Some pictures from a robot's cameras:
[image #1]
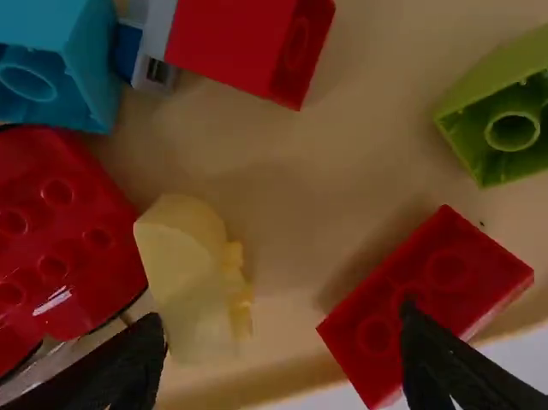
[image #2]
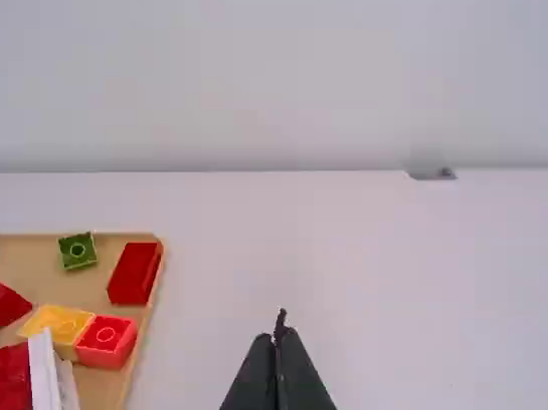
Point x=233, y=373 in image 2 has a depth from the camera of two hundred ninety-four millimetres.
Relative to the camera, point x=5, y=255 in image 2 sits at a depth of four hundred one millimetres.
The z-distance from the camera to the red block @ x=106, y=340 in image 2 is two hundred eighty-eight millimetres.
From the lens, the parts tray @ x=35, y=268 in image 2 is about three hundred eighty-three millimetres away.
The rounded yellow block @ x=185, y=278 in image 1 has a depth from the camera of ninety-three millimetres.
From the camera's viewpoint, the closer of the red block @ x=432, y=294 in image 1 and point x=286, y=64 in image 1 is point x=286, y=64 in image 1.
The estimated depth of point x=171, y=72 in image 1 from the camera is ninety-eight millimetres.
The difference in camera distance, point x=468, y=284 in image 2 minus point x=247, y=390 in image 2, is three hundred eleven millimetres.
